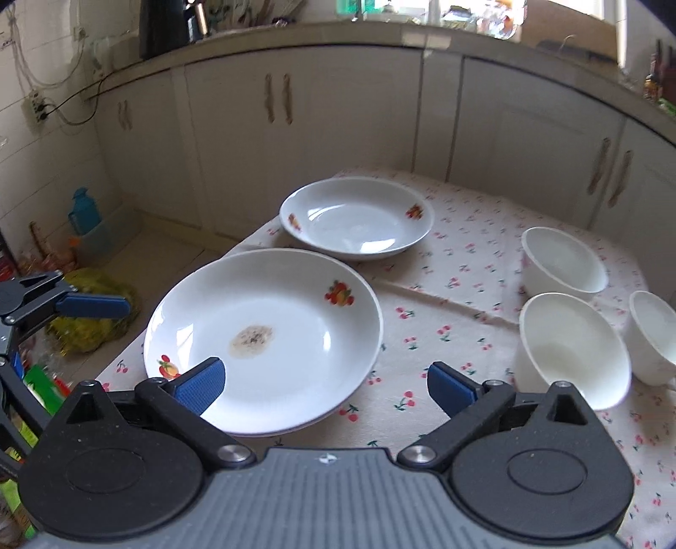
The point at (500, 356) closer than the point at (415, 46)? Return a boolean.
True
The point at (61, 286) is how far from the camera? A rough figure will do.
0.17 m.
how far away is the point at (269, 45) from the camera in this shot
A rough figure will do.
0.60 m.
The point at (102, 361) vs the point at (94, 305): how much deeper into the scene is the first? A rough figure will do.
0.68 m.
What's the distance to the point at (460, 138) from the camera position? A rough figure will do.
0.60 m.
